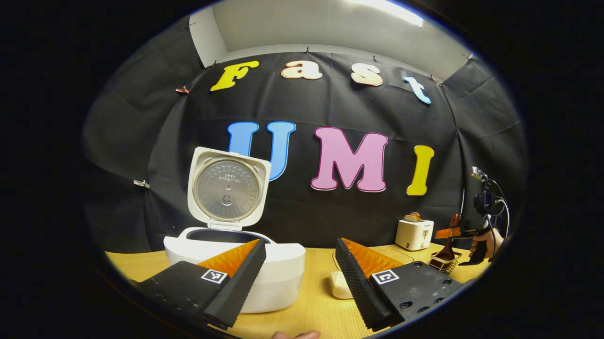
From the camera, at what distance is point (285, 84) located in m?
0.645

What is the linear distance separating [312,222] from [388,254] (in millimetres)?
398

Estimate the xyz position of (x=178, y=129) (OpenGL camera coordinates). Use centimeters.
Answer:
(-72.9, 30.0, -61.9)

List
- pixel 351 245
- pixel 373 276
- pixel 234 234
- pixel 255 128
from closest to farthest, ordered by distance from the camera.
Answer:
pixel 373 276
pixel 351 245
pixel 234 234
pixel 255 128

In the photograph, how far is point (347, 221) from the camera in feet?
2.105

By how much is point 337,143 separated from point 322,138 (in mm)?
70

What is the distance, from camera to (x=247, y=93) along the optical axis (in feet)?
2.103

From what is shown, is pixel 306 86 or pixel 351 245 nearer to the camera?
pixel 351 245

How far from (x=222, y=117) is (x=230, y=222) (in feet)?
1.915

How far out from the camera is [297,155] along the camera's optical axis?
0.631 meters

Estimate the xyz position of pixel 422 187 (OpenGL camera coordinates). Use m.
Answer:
(0.584, -0.068, -0.569)

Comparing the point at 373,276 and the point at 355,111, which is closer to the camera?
the point at 373,276

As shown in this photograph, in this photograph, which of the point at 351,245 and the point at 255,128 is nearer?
the point at 351,245

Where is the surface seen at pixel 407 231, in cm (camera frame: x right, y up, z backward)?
(49.3, -30.4, -54.2)

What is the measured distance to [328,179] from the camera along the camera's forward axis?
0.622 meters

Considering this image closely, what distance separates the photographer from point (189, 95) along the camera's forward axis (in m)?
0.648

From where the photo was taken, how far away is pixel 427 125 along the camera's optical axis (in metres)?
0.546

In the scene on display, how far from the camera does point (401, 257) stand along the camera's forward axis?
0.438m

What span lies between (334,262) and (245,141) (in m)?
0.689

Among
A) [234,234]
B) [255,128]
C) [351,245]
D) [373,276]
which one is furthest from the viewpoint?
[255,128]

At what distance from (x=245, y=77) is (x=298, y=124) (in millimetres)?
495

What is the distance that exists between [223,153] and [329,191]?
44.7 centimetres

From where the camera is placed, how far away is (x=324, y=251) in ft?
1.996
